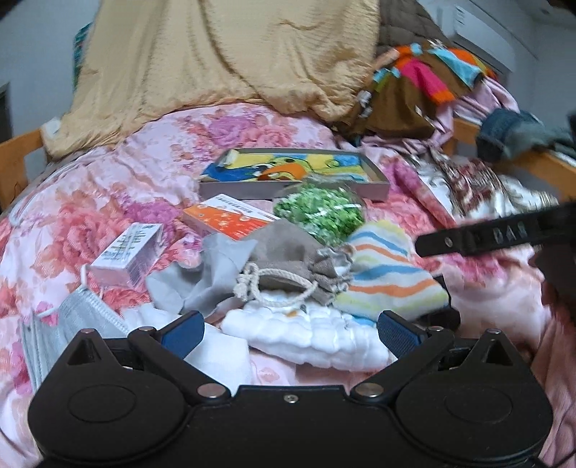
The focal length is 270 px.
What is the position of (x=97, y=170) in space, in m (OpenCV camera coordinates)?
(-0.389, -0.156, 0.422)

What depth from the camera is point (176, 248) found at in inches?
12.11

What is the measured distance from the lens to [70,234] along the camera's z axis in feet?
0.833

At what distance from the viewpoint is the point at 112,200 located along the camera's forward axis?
0.379 m

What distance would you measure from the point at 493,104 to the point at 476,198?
501mm

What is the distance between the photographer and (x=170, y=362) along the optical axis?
0.232ft

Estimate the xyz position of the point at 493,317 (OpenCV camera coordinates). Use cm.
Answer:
(22.5, 7.7, 23.0)

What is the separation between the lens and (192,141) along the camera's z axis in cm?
66.3

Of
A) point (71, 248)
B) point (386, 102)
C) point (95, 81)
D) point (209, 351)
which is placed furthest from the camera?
point (95, 81)

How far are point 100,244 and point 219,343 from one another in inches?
9.70

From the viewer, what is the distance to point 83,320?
0.486 feet

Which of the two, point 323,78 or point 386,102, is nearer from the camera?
point 386,102

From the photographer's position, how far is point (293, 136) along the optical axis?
0.756m

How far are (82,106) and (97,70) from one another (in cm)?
19.3

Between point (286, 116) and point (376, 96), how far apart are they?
0.289 metres

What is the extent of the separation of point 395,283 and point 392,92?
2.074 feet

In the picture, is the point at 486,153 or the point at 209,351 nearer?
the point at 209,351

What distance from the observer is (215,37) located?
764mm

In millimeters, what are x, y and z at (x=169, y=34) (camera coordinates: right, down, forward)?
(-454, -796, 683)

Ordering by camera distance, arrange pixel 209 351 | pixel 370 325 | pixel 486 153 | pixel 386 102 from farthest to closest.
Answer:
1. pixel 386 102
2. pixel 486 153
3. pixel 370 325
4. pixel 209 351

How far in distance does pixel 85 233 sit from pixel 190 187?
0.265m

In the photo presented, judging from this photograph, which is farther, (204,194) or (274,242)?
(204,194)

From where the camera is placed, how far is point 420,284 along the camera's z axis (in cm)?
24.8
